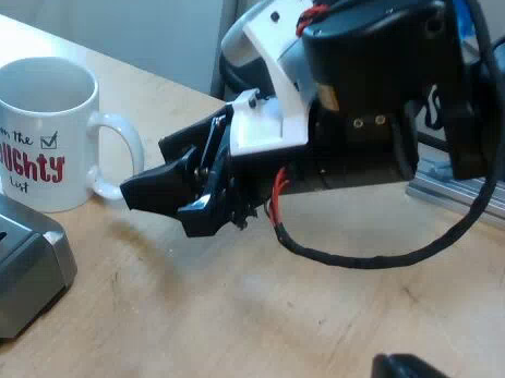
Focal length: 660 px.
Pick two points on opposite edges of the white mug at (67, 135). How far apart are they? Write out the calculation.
Actual size ≈ 11.5 cm
Edge pixels: (56, 58), (77, 205)
Apparent size = √((77 - 56)² + (205 - 58)²) = 148 px
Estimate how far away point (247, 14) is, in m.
0.390
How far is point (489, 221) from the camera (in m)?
0.566
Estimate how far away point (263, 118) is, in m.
0.415
